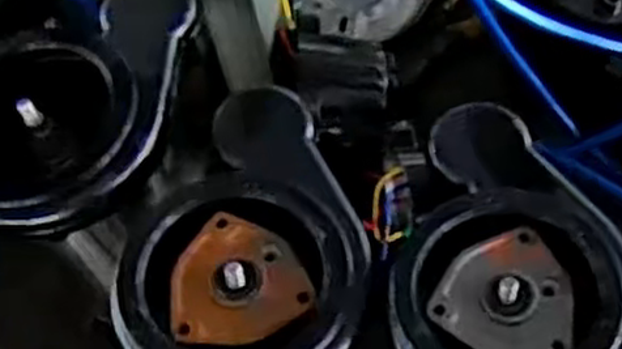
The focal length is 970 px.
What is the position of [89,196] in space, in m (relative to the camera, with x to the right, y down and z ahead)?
(-0.111, 0.012, 0.503)

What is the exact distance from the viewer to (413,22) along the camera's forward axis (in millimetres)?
722

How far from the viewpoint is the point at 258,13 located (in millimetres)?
612

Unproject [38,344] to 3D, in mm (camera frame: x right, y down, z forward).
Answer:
(-174, 109, 634)

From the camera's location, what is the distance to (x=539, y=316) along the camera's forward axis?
0.445 m

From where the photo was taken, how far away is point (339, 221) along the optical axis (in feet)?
1.561

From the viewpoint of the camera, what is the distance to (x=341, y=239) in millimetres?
471

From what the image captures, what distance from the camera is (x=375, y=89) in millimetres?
629

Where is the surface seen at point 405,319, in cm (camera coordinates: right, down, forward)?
(4.4, 6.7, 44.0)

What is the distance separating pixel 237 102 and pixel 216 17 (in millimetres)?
118

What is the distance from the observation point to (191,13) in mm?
545

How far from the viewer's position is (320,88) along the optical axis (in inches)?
24.74

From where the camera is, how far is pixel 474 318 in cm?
44.6
